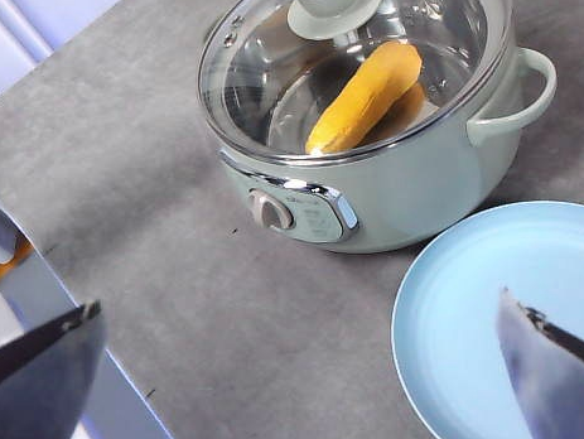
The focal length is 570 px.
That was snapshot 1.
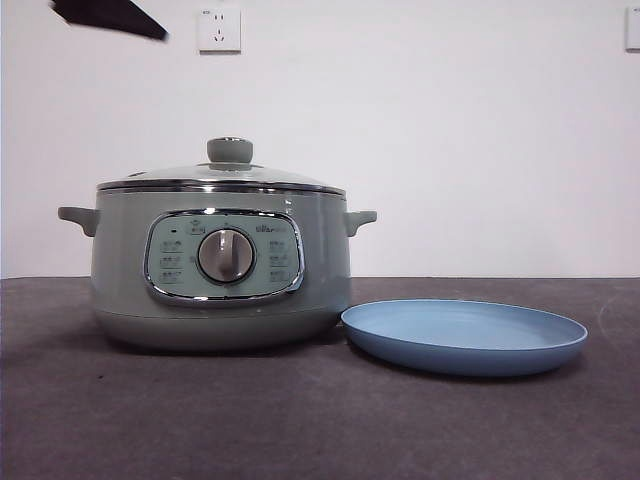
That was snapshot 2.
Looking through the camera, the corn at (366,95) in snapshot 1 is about 0.458 m away.
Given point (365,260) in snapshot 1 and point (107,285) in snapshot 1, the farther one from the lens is point (107,285) in snapshot 1.
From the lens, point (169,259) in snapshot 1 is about 0.543 m away.
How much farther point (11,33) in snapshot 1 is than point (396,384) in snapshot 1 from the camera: 0.973 m.
